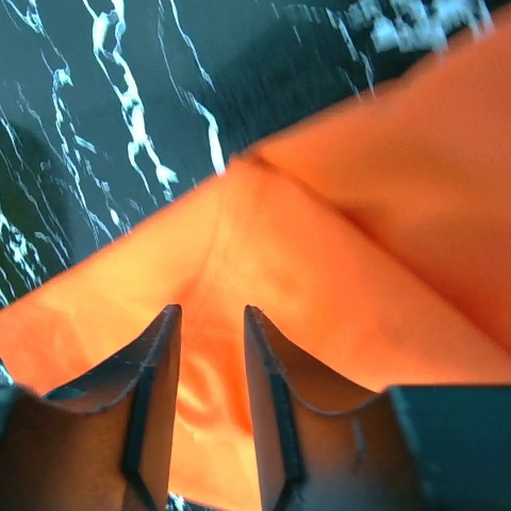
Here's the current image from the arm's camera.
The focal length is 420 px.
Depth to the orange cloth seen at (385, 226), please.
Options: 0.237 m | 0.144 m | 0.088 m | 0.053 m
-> 0.144 m
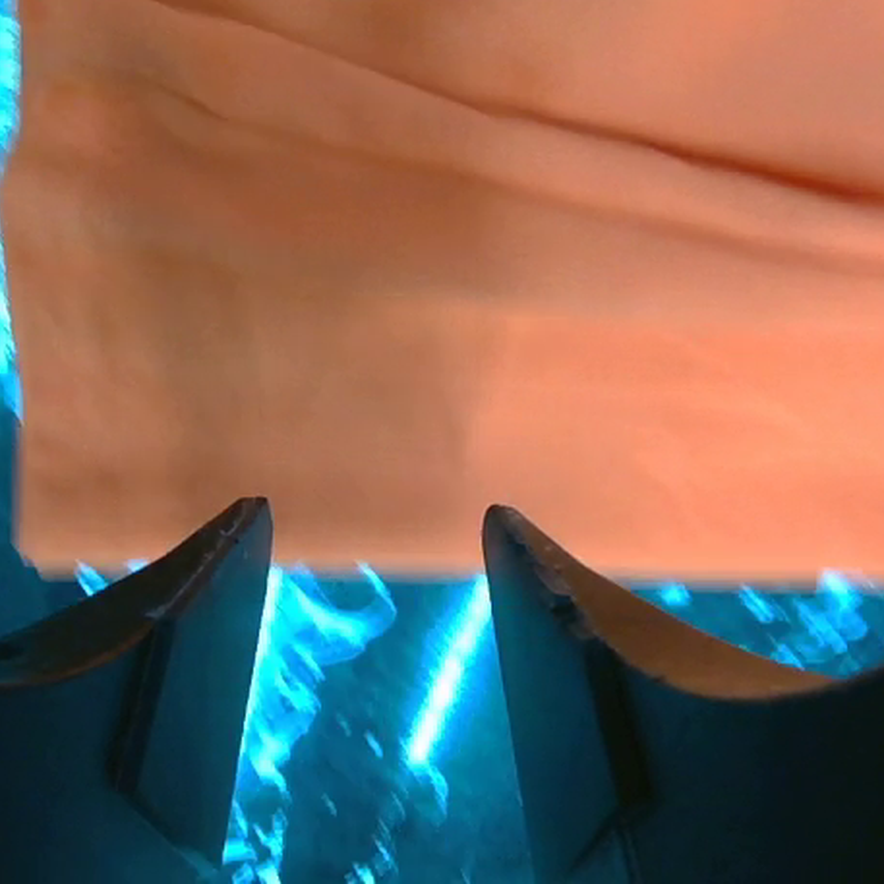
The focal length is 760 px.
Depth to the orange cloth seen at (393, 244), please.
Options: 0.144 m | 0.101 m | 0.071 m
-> 0.144 m
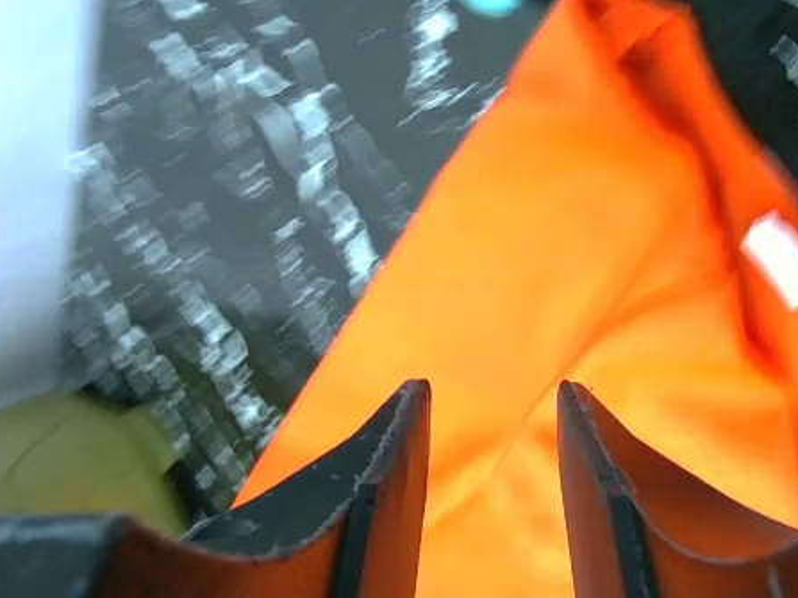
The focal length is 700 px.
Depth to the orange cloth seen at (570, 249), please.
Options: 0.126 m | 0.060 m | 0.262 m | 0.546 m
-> 0.262 m
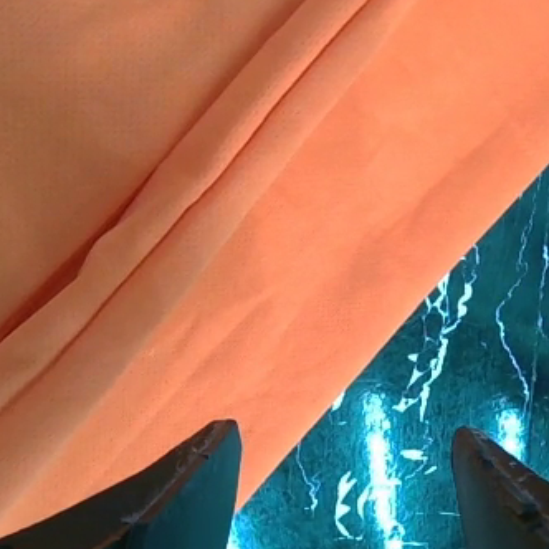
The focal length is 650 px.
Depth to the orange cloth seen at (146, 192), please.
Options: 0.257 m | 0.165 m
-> 0.165 m
